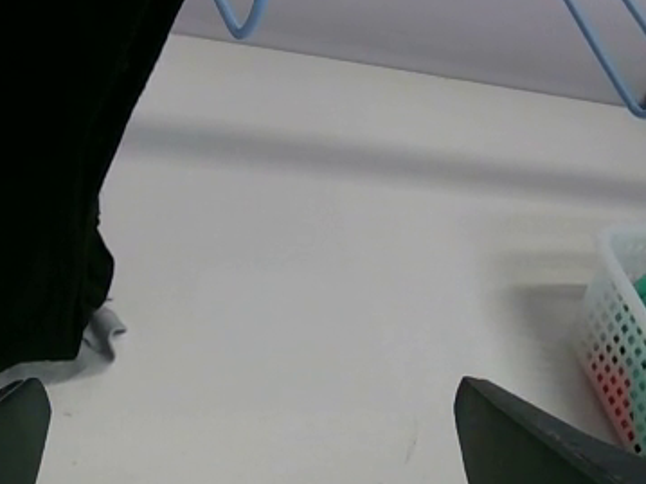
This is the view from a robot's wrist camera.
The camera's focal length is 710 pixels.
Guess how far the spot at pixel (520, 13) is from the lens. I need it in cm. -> Its depth is about 87.3 cm.
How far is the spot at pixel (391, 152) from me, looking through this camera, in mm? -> I'd say 729 mm.
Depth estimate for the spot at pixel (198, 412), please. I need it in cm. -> Somewhere near 45.5 cm.
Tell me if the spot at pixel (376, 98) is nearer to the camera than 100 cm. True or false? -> true
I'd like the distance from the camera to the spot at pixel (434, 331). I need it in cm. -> Around 58.0 cm.
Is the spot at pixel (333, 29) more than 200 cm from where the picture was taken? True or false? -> false
